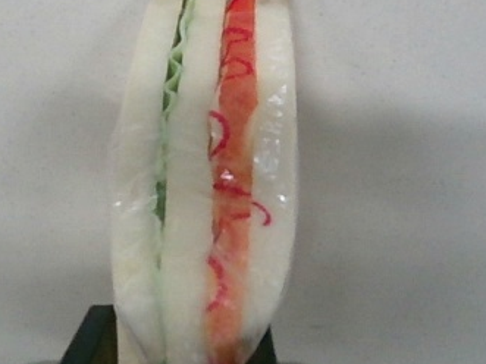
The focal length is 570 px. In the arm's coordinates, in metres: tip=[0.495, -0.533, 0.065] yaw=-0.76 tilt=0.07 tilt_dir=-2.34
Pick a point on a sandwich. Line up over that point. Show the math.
Sandwich: at (206, 219)
Where the gripper would land: (180, 335)
Error right in the image ≈ 0.008 m
Error up in the image ≈ 0.042 m
Image right, in the arm's axes = (cos(yaw), sin(yaw)) = (cos(-0.76), sin(-0.76)) = (0.725, -0.689)
Image up, in the arm's axes = (-sin(yaw), cos(yaw)) = (0.689, 0.725)
Move = error right · image right + error up · image up = 0.008 · (0.725, -0.689) + 0.042 · (0.689, 0.725) = (0.035, 0.025) m
Target = tip + move = (0.495, -0.533) + (0.035, 0.025) = (0.530, -0.508) m
Distance to move = √(0.035² + 0.025²) = 0.043 m
Lined up before the move (within 0.02 m)? 0.043 ≥ 0.02, so no
